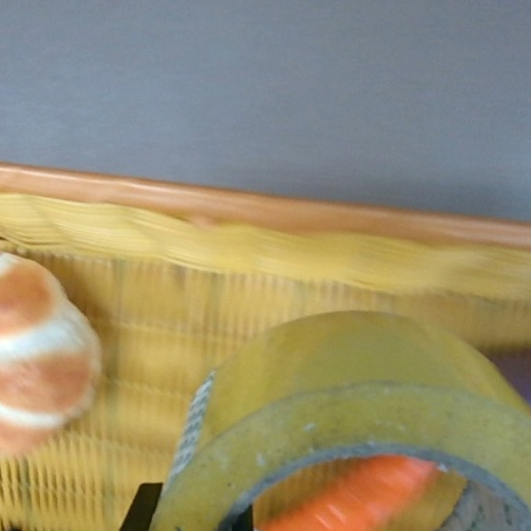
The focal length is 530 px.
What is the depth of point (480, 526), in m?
0.149
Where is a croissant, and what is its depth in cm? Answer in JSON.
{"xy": [15, 353], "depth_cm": 22.2}
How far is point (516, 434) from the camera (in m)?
0.106
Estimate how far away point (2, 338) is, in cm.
22.2
